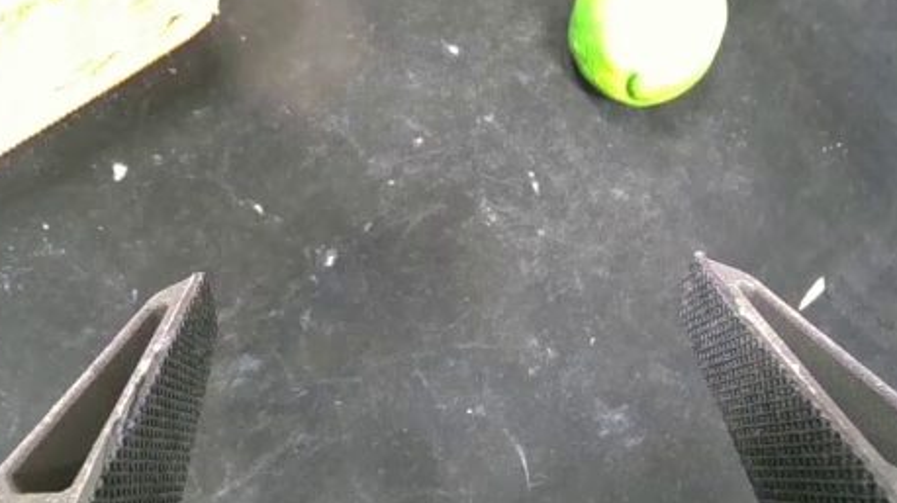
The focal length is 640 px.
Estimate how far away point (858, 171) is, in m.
0.329
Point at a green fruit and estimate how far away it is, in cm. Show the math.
Location: (651, 4)
Endpoints: (568, 32), (723, 32)
Size in pixels = 723 - 568 = 155 px
Actual size ≈ 6.4 cm
Distance = focal length × actual size / size in pixels = 640 × 6.4 / 155 = 26.4 cm
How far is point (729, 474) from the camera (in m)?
0.272
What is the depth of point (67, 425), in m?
0.086
